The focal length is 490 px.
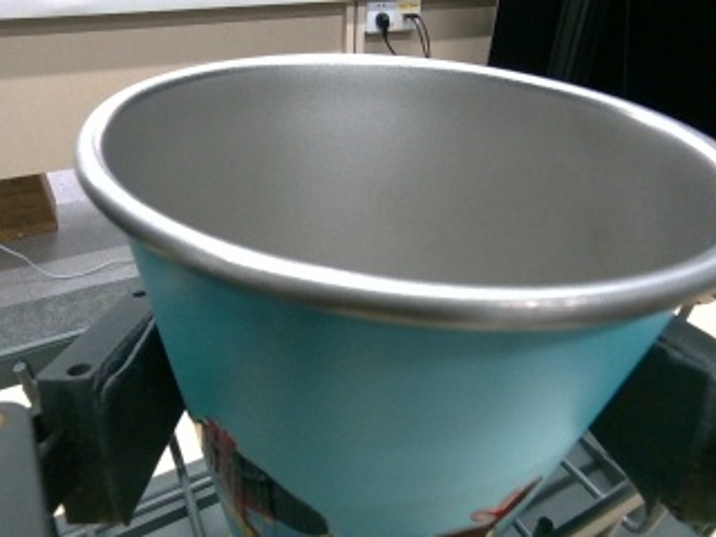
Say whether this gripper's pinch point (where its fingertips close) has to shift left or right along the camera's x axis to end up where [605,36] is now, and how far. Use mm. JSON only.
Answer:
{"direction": "right", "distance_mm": 588}

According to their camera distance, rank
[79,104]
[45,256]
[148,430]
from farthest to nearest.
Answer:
[45,256] → [79,104] → [148,430]

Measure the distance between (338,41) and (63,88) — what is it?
725mm

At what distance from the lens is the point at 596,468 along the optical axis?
0.585 ft

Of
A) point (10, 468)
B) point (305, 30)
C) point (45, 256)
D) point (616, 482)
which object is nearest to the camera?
point (10, 468)

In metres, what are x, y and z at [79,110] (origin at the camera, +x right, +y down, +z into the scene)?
(-0.696, -0.394, 1.175)

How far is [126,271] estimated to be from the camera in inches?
56.39

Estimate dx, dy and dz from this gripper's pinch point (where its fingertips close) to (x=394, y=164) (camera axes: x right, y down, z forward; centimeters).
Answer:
(0.4, -3.2, 0.1)

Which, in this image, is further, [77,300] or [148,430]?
[77,300]

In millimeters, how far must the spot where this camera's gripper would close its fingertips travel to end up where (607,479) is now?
125

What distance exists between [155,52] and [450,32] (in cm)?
87.5

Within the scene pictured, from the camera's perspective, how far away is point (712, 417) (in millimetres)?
68

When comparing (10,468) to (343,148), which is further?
(343,148)

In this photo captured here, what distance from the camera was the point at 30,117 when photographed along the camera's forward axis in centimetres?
113.7

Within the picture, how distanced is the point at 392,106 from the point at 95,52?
128.3 centimetres

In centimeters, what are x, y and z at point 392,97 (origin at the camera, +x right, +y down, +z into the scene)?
(0.8, -3.8, 10.9)

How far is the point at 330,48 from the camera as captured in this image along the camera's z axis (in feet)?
4.470

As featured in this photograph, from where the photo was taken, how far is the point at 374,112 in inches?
4.35

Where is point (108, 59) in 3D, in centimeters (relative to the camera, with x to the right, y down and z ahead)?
(-60.3, -50.5, 113.9)

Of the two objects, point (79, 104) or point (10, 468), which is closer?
point (10, 468)

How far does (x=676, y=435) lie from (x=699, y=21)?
1251mm

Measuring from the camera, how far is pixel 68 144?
1207 millimetres

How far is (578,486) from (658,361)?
4.76 inches

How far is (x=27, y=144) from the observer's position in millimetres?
1166

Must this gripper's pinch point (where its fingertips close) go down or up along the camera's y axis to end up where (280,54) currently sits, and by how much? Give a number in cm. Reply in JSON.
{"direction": "up", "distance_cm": 58.9}

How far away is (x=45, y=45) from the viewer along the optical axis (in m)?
1.070
